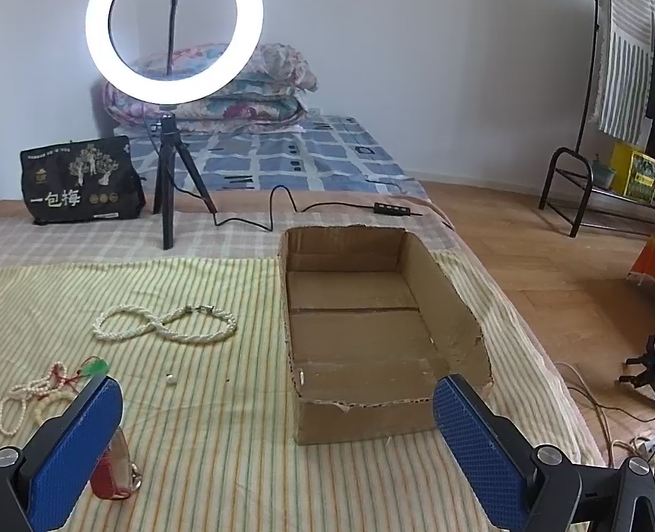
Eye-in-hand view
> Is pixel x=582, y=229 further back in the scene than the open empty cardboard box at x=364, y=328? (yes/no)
yes
